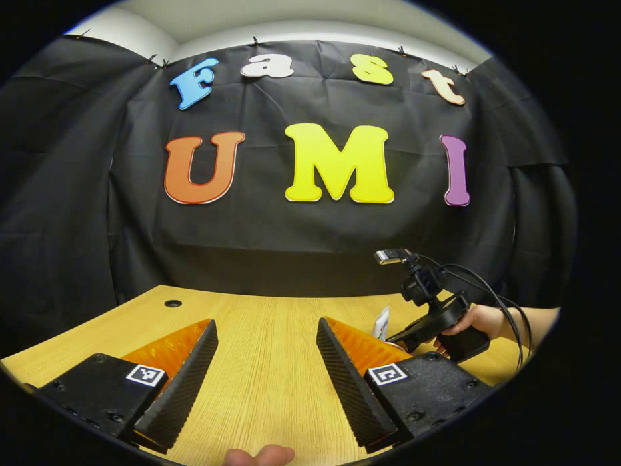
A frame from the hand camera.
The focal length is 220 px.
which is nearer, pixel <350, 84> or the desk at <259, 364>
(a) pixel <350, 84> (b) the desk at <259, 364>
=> (b)
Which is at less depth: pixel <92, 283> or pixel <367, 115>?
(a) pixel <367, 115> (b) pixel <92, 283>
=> (b)
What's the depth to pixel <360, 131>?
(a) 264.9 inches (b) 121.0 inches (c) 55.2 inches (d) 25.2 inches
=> (d)
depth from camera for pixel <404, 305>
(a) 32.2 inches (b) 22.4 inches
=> (b)
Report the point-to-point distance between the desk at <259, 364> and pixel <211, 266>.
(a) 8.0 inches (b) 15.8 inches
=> (b)
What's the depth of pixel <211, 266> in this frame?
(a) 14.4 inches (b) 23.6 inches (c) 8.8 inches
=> (b)
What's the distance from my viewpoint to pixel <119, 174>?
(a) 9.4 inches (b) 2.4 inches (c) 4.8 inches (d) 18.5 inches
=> (d)
